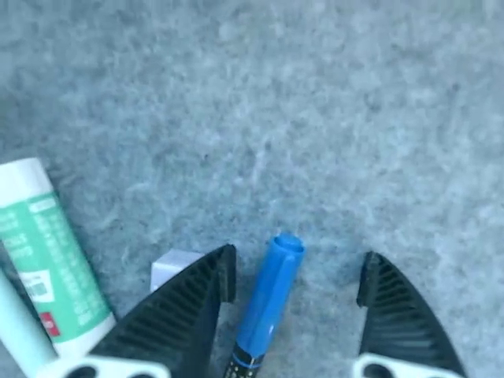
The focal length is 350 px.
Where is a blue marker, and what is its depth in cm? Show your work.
Location: (268, 308)
Opposite edges: (248, 302), (281, 314)
Size in the image = sqrt((281 - 248)^2 + (314 - 302)^2) = 35 px
Real size ≈ 1.2 cm
Depth = focal length * real size / size in the image = 350 * 1.2 / 35 = 12.0 cm
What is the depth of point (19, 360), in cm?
13.1
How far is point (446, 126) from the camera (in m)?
0.107
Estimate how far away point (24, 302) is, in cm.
13.4
